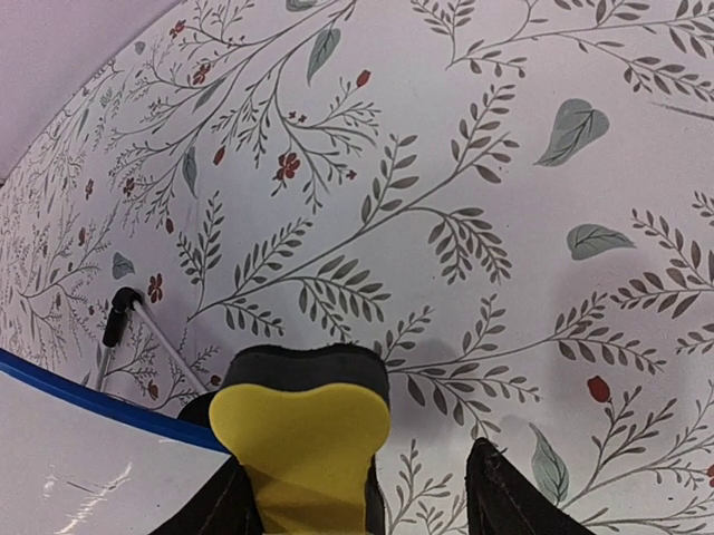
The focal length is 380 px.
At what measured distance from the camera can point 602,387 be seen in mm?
101

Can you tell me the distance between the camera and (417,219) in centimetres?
13.4

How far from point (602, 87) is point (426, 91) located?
0.07 meters

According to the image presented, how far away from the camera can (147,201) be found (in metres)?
0.21

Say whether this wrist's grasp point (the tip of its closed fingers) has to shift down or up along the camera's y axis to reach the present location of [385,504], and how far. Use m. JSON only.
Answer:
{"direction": "down", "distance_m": 0.040}

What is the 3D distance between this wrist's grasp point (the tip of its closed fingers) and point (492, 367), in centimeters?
5.2

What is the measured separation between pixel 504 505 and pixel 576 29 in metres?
0.16

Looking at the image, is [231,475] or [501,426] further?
[501,426]

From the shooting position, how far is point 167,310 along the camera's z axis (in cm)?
18.9

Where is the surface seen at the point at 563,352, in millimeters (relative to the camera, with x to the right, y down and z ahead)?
(66, 28, 108)

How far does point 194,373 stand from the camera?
17.3 cm

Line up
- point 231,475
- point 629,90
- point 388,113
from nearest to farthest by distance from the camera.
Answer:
point 231,475
point 629,90
point 388,113

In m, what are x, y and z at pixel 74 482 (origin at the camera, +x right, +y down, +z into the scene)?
(-0.109, 0.083, 0.100)

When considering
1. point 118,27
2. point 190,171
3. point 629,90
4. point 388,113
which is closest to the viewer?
point 629,90

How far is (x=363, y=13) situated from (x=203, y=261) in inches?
5.65

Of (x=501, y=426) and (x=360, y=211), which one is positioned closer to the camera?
(x=501, y=426)

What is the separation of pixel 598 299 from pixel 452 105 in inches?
3.39

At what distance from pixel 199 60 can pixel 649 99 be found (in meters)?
0.24

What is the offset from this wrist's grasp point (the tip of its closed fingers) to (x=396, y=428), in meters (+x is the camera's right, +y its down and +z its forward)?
(0.012, 0.007, 0.036)

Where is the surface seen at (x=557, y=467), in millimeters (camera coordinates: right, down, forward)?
(66, 68, 103)

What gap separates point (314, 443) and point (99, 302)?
0.23m

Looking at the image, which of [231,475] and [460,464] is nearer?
[231,475]

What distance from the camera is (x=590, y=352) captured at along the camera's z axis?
0.340 feet

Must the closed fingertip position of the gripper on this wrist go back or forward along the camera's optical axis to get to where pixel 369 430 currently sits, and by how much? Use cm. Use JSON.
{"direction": "back", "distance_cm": 1.7}

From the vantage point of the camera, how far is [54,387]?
8.5 centimetres

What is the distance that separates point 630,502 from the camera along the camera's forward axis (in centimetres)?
8.9

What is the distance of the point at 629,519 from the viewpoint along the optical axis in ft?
0.29
